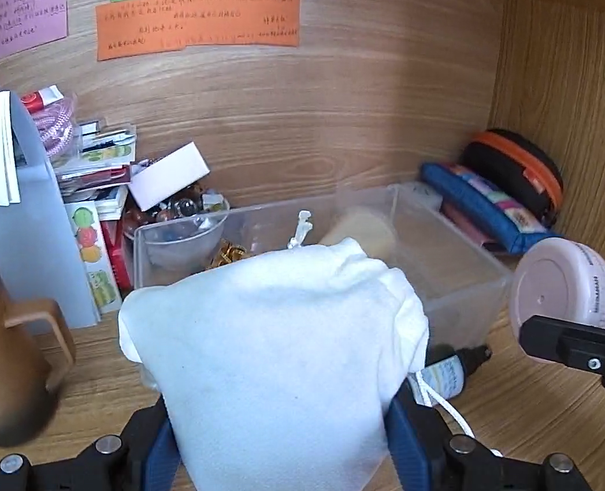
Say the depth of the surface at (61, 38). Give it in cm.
~24.2 cm
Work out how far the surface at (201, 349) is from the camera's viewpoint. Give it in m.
~0.086 m
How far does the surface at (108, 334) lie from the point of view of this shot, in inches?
~10.4 in
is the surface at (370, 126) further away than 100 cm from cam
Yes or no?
no
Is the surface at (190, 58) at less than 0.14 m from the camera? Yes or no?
no
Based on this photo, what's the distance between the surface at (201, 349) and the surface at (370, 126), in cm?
~40.1 cm
